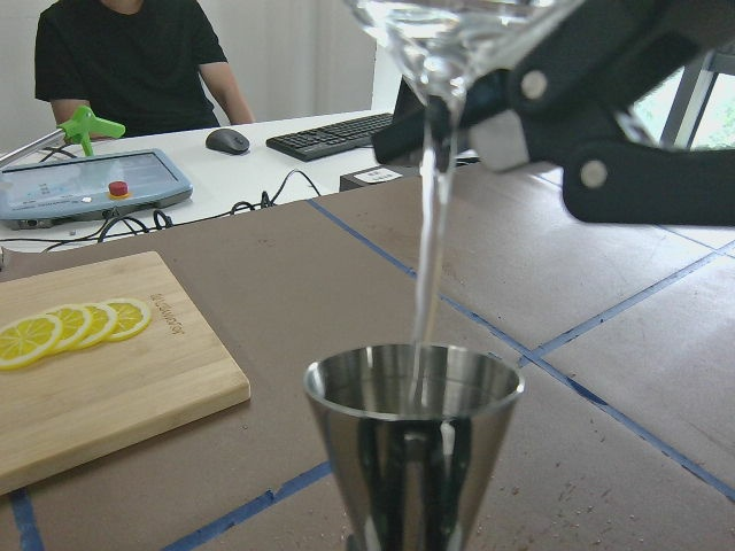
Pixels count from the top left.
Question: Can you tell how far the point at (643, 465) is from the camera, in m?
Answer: Looking through the camera, the point at (643, 465) is about 0.390 m away.

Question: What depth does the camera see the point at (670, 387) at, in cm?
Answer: From where the picture was taken, the point at (670, 387) is about 46.8 cm away.

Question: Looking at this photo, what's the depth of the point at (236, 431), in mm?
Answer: Looking through the camera, the point at (236, 431) is about 389 mm away.

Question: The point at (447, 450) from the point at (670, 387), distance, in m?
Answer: As the crow flies, the point at (447, 450) to the point at (670, 387) is 0.434 m.

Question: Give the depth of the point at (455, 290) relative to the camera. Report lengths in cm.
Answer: The range from the camera to the point at (455, 290) is 57.7 cm.

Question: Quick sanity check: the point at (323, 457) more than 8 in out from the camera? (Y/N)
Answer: Y.

